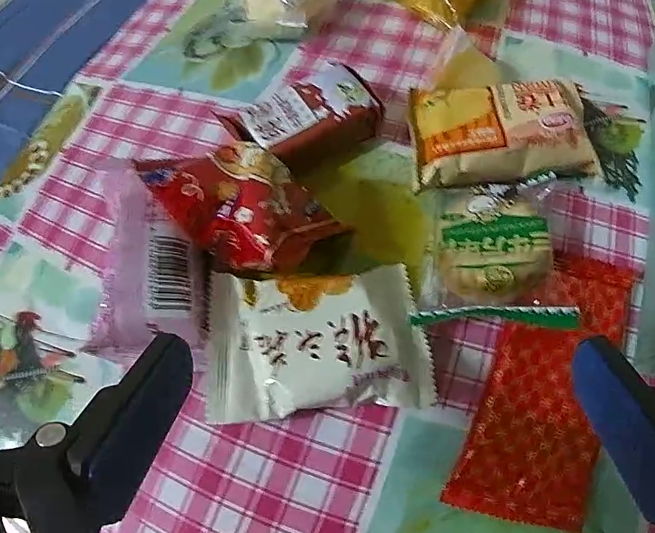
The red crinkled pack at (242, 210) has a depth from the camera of 16.7 cm.
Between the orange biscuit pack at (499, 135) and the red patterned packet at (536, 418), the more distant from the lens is the orange biscuit pack.
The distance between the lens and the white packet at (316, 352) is 16.9 cm.
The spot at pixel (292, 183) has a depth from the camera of 18.4 cm.
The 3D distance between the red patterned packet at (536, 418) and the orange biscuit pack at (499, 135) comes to 12.3 cm.
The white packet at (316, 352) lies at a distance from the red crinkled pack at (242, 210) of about 6.0 cm.
